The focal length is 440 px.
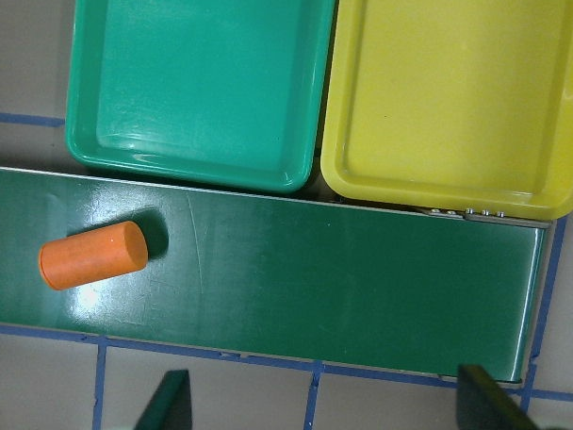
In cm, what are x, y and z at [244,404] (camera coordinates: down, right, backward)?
(21.6, -4.8, -50.0)

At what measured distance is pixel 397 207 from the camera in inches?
17.94

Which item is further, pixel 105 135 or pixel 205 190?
pixel 105 135

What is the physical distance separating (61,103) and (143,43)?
0.359 feet

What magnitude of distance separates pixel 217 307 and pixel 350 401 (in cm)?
20.0

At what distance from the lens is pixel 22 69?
1.529 feet

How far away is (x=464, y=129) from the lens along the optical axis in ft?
1.50

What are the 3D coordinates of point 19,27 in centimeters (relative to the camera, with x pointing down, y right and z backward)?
(-19.7, -28.1, -46.1)

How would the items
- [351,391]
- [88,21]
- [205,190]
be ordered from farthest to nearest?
[351,391], [88,21], [205,190]

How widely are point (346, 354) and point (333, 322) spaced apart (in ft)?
0.11

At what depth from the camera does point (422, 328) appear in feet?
1.36

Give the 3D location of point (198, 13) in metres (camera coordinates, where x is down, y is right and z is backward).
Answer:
(-0.206, -0.090, -0.451)

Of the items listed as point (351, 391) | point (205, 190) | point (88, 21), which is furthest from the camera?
point (351, 391)

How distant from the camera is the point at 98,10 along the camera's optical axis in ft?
1.46

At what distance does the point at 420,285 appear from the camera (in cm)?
40.9

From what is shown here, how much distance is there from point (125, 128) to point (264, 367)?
0.991ft

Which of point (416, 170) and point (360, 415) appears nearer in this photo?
point (416, 170)

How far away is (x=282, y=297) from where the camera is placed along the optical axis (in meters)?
0.41

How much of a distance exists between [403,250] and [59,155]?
374 mm

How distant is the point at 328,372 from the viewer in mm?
492

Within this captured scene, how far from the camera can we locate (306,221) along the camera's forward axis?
404 millimetres

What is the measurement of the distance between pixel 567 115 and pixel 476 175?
0.10 m

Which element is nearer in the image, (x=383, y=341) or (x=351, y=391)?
(x=383, y=341)
